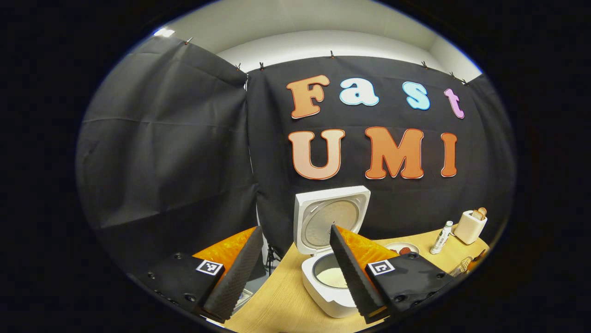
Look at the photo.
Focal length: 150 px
Query: For the log: distance between the spot at column 189, row 106 and the spot at column 220, row 185? In centimetres, please. Reply in plain English.
Result: approx 48.4 cm
Query: Given the spot at column 189, row 106 and the spot at column 338, row 169, return the one farther from the camera. Reply in plain English.
Result: It would be the spot at column 338, row 169.
Query: distance from camera to the spot at column 217, row 250? In centimetres, please. Reply in plain English.
Result: That's 8.9 cm.
Query: How far from the camera would you say the spot at column 259, row 189 is? In centimetres, please. Reply in plain English.
Result: Depth: 94.3 cm.
Query: Give the depth of the spot at column 408, row 120 relative to the camera. In centimetres, please. Reply in plain English.
Result: 61.4 cm from the camera.
Query: Please tell me the depth of the spot at column 220, row 185 as seen from the camera. In centimetres, please. Reply in plain English.
Result: Its depth is about 68.6 cm.
Query: Please determine how far apart the spot at column 408, row 120 and the spot at column 378, row 212 are. In centimetres, please. Reply in plain English.
Result: Best guess: 61.4 cm.
Query: So how far away from us is the spot at column 378, row 212 in this picture? In centimetres, please. Reply in plain English.
Result: Approximately 69.4 cm.
